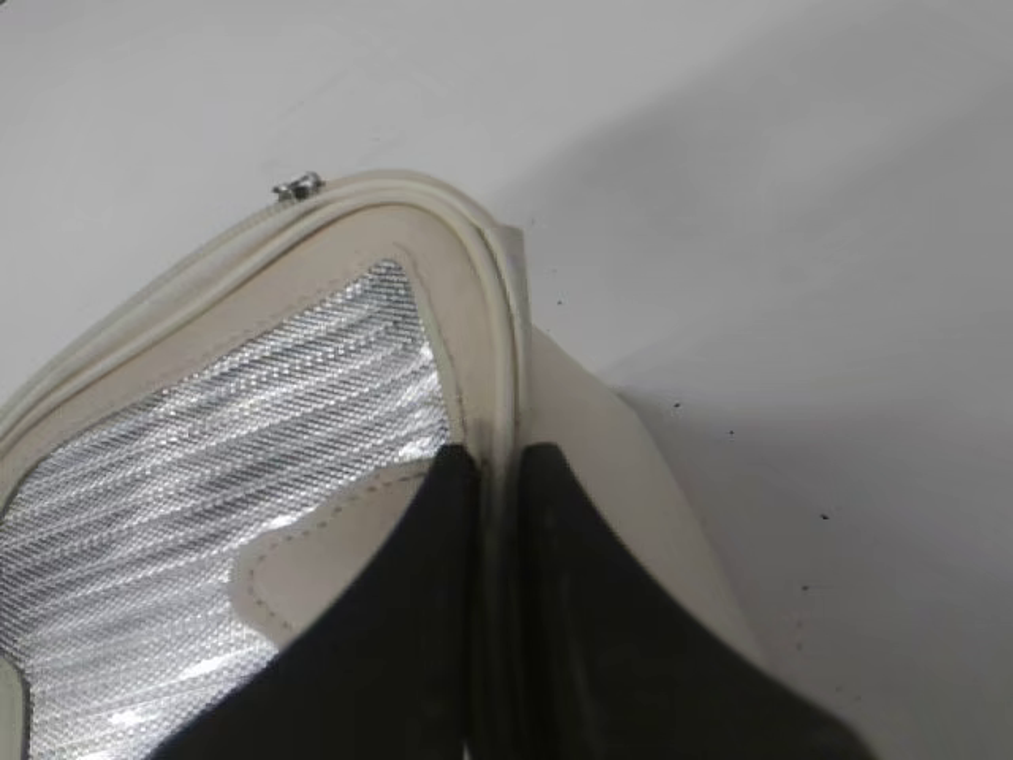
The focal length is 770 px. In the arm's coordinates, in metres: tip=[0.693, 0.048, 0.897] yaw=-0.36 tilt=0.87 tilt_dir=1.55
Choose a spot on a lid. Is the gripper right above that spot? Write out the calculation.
Lid: pixel (493, 475)
Spot straight below the gripper: (629, 572)
Offset right in the picture ~ 0.003 m
Offset up in the picture ~ 0.003 m
Picture right, in the arm's axes = (cos(yaw), sin(yaw)) = (cos(-0.36), sin(-0.36)) = (0.936, -0.352)
Picture up, in the arm's axes = (-sin(yaw), cos(yaw)) = (0.352, 0.936)
Move = offset right * picture right + offset up * picture up = 0.003 * (0.936, -0.352) + 0.003 * (0.352, 0.936) = (0.004, 0.002) m
Target = tip + move = (0.693, 0.048) + (0.004, 0.002) = (0.697, 0.050) m
Length of the move = sqrt(0.004**2 + 0.002**2) = 0.004 m
Lined up (within 0.02 m)? 0.004 < 0.02, so yes
